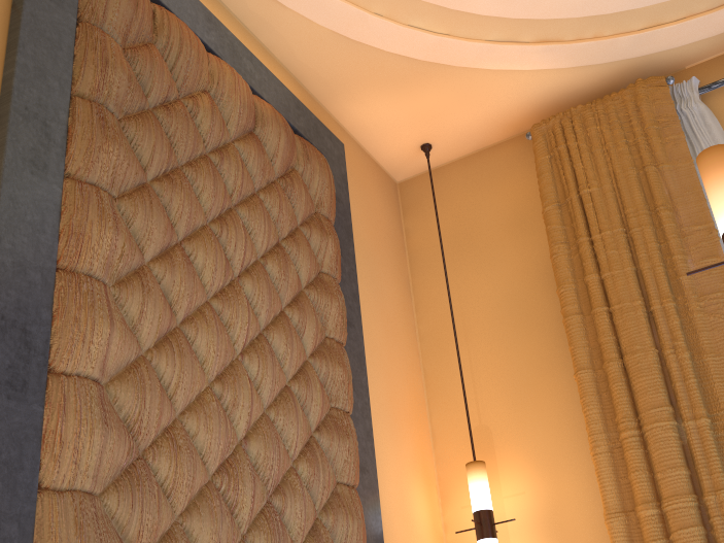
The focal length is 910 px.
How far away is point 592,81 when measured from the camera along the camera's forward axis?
14.8 ft

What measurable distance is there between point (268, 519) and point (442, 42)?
2.34m

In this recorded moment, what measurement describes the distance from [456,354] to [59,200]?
2443 millimetres

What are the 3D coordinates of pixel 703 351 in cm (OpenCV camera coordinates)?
(139, 33, 370)

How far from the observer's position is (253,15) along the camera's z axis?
393 centimetres

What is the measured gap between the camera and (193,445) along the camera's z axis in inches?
102

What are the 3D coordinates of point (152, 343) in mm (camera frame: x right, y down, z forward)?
(-592, 204, 2591)

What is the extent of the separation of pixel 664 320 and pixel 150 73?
90.0 inches

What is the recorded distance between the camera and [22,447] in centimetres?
209

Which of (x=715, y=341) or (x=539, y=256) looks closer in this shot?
(x=715, y=341)

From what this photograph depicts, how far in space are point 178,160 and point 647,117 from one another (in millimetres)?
2303

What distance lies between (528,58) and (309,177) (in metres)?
1.24

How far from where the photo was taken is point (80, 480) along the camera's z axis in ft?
7.10

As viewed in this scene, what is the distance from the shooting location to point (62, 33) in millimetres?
2726

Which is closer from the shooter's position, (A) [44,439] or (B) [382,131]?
(A) [44,439]

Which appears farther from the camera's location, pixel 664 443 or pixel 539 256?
pixel 539 256

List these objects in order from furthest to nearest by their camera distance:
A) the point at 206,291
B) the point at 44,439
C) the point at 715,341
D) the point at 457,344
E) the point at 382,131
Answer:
the point at 382,131
the point at 457,344
the point at 715,341
the point at 206,291
the point at 44,439

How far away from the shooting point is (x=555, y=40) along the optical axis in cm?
423

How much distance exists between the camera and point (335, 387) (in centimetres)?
345

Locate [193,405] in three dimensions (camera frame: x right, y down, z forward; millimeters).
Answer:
(-493, 391, 2669)

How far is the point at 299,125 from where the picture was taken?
403 centimetres

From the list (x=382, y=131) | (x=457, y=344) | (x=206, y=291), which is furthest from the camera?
(x=382, y=131)

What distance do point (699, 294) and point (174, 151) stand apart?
7.36 ft
